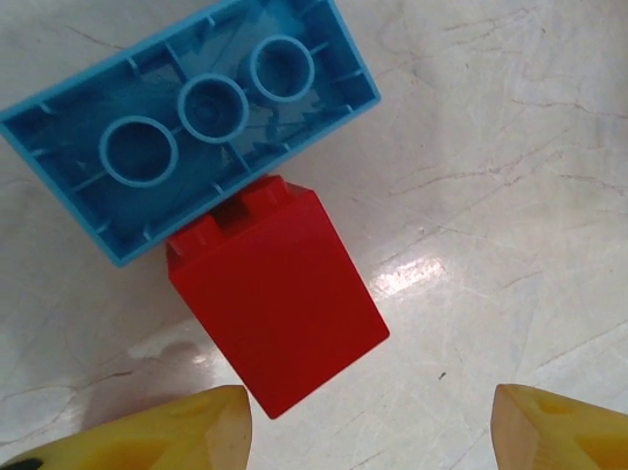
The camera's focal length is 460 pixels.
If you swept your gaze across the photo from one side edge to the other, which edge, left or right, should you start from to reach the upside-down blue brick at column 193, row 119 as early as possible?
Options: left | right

left

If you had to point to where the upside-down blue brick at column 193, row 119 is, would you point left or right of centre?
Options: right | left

left

